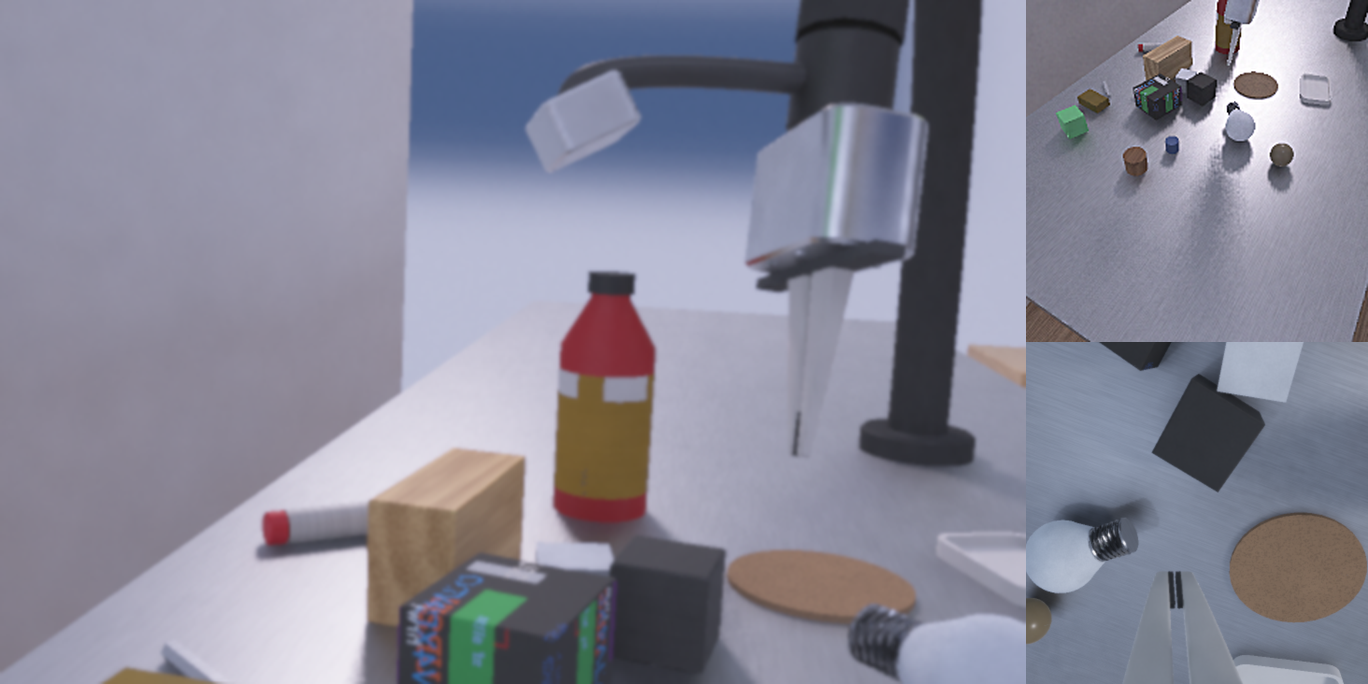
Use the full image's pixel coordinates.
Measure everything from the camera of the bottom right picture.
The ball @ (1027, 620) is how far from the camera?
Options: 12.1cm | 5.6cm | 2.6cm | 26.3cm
26.3cm
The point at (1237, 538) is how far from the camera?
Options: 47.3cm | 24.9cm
24.9cm
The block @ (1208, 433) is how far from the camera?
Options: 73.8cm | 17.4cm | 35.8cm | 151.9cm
17.4cm
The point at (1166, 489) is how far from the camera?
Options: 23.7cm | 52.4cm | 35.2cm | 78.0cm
23.7cm
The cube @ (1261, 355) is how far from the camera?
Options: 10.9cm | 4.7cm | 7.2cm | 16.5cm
16.5cm
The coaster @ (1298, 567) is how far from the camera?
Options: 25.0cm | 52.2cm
25.0cm
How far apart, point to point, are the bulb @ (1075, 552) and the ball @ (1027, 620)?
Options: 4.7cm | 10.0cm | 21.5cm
10.0cm
